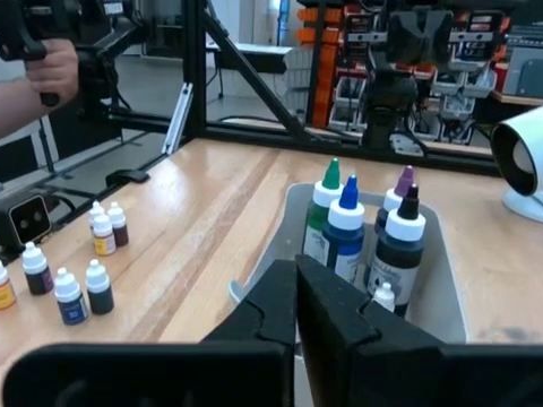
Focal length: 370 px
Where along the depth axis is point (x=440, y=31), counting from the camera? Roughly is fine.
43 cm, roughly.
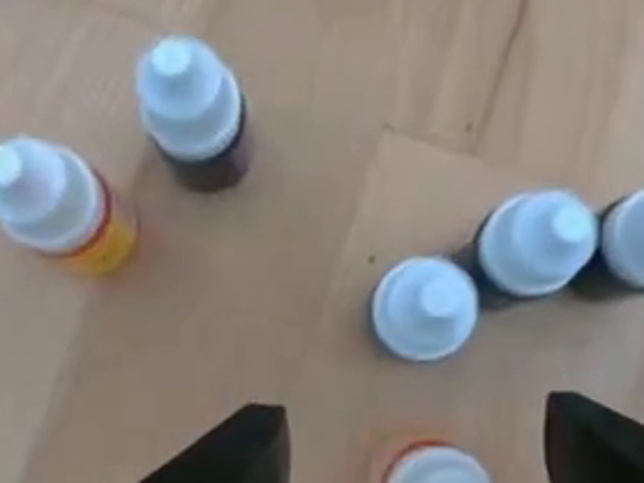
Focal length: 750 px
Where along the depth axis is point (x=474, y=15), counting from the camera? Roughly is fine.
17 cm, roughly.
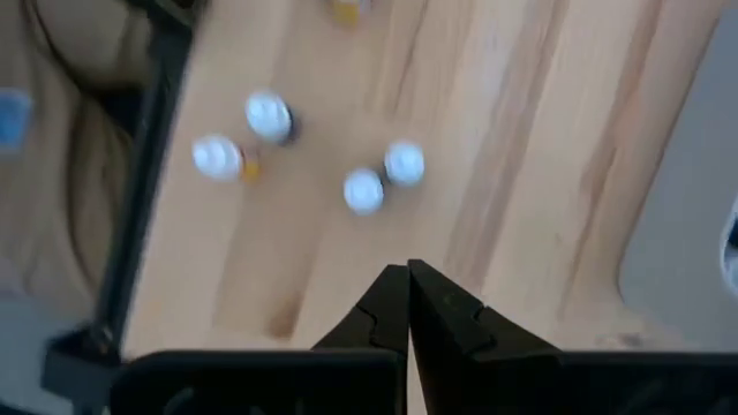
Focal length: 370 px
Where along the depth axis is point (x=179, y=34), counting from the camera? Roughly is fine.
19 cm, roughly.
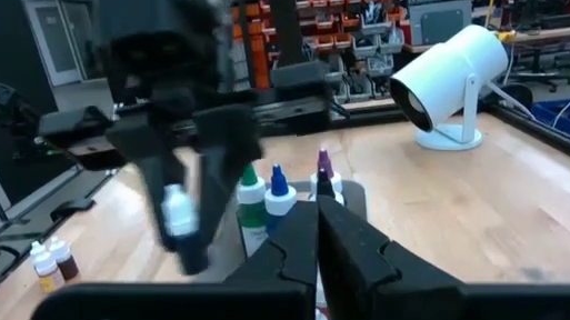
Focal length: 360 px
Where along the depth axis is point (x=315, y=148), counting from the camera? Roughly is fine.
65 cm, roughly.
